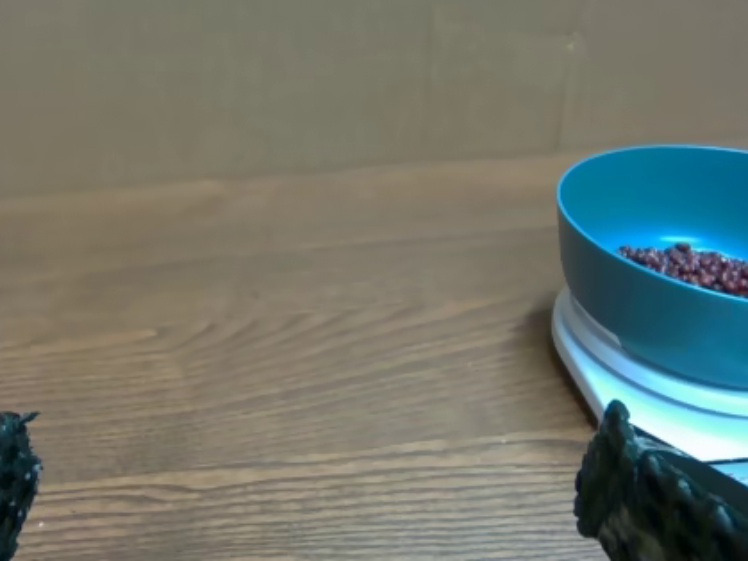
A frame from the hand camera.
Q: How far to the left or right of where the gripper is pointing is the bowl at pixel (727, 276)?
A: 22.8 cm right
Q: Tell me the distance from the viewpoint to the bowl at pixel (727, 276).
A: about 32.0 cm
